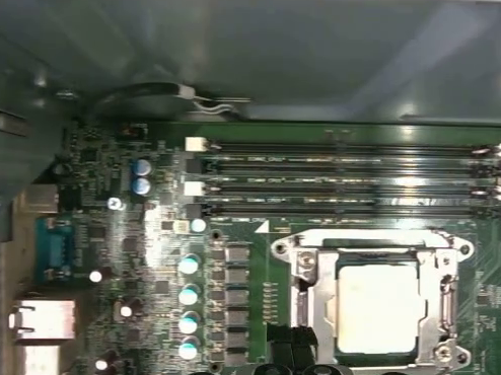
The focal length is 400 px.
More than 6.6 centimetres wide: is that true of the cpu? No
